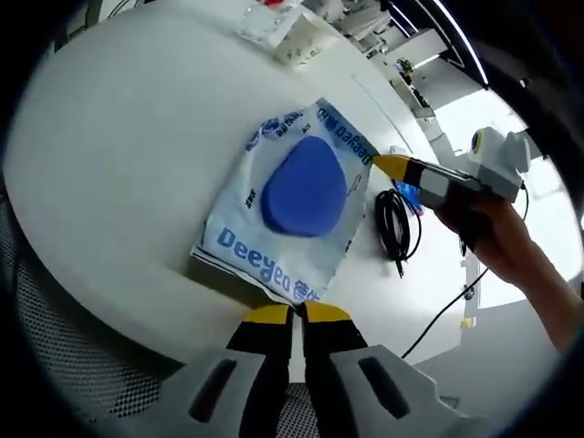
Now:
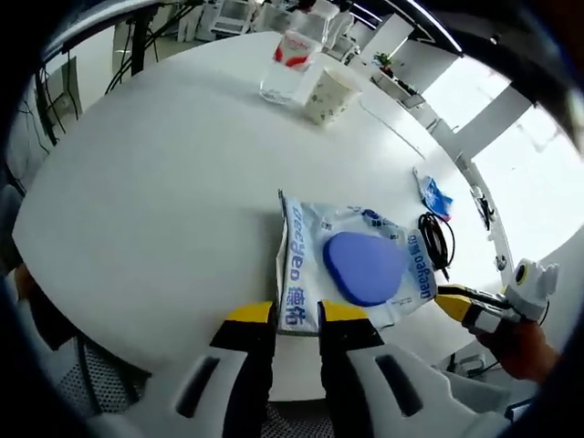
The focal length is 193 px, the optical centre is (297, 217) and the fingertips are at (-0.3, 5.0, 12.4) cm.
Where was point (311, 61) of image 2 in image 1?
[291, 5]
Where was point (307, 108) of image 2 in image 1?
[277, 48]
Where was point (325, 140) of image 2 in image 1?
[289, 80]
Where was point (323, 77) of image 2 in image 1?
[299, 19]
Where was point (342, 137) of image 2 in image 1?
[309, 82]
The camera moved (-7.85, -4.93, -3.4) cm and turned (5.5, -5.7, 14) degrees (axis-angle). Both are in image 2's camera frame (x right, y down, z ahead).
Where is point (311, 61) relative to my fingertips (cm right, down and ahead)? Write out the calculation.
Same point in image 1: (291, 5)
Lens distortion: too large to triangulate
Depth by eye ≈ 19.5 cm
Right of the camera ≈ 1.9 cm
Down from the camera ≈ -20.9 cm
Offset = (right, down, depth) - fingertips = (1.9, -20.9, 19.5) - (-0.3, 5.0, 12.4) = (2.2, -25.9, 7.1) cm
Between the fingers? no
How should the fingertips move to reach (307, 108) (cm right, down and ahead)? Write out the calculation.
Same point in image 1: (277, 48)
Lens distortion: too large to triangulate
Depth by eye ≈ 25.7 cm
Right of the camera ≈ 1.4 cm
Down from the camera ≈ -16.5 cm
Offset = (right, down, depth) - fingertips = (1.4, -16.5, 25.7) - (-0.3, 5.0, 12.4) = (1.7, -21.5, 13.3) cm
Between the fingers? no
